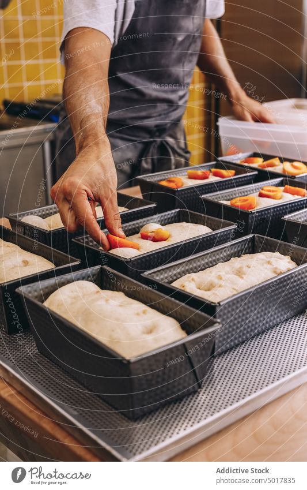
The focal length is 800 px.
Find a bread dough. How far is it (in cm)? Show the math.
Position in the image: (114, 318)
Edge pixels: (50, 295), (182, 338)
Span in the image = sqrt((182 - 50)^2 + (338 - 295)^2) = 139 px
Actual span ≈ 19.4 cm
Depth = focal length * actual span / span in the image = 800 * 19.4 / 139 = 111.7 cm
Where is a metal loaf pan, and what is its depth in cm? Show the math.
Position in the image: (107, 365)
Edge pixels: (25, 307), (204, 377)
Span in the image = sqrt((204 - 25)^2 + (377 - 307)^2) = 192 px
Actual span ≈ 26.1 cm
Depth = focal length * actual span / span in the image = 800 * 26.1 / 192 = 108.8 cm
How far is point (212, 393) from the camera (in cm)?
110.8
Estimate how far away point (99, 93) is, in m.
1.58
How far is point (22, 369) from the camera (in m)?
1.16
